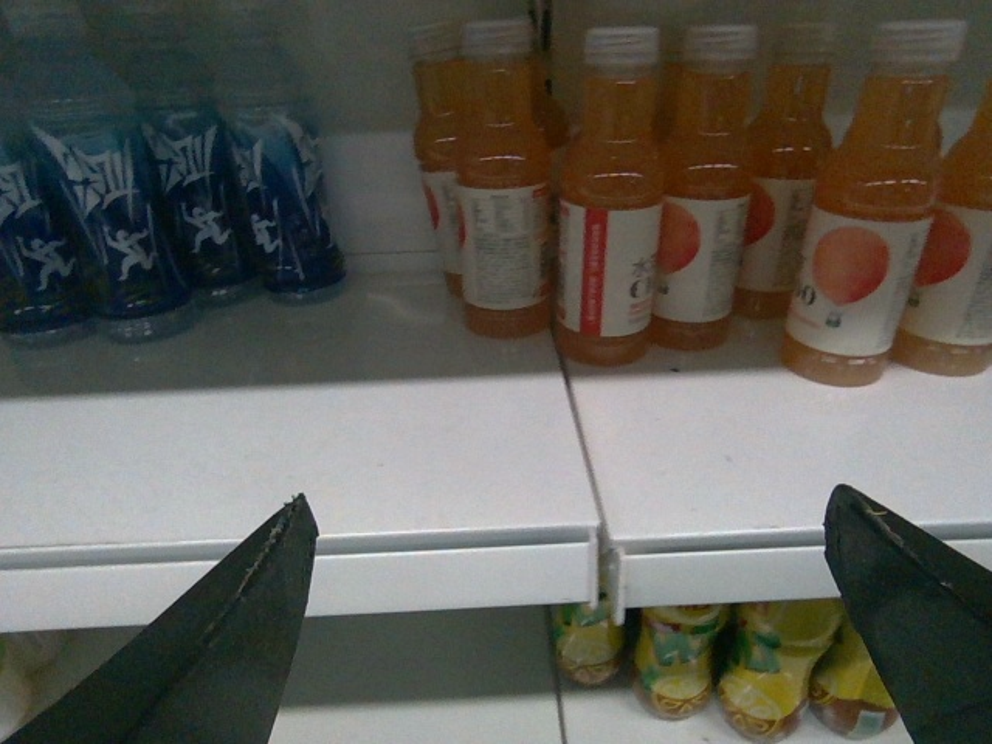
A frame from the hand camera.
Q: So how far away from us is the purple-labelled bottle near [87, 140] in this picture?
A: 38.3 cm or so.
Q: State whether the purple-labelled bottle near [87, 140] appears left or right of the gripper.
A: Should be left.
